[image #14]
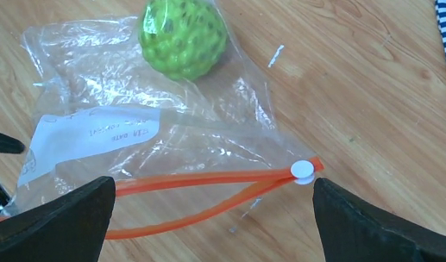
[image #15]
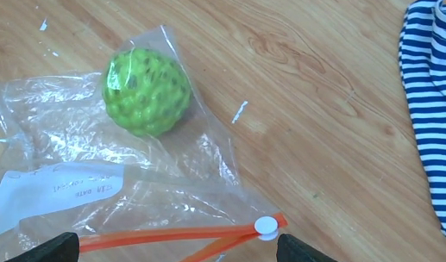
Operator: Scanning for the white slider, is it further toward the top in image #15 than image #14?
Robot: No
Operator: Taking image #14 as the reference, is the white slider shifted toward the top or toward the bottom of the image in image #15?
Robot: Toward the bottom
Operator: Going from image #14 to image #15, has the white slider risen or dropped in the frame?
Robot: Dropped
